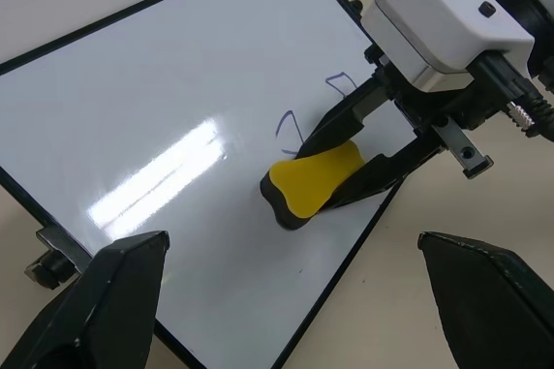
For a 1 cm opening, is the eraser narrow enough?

no

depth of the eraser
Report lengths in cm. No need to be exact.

22

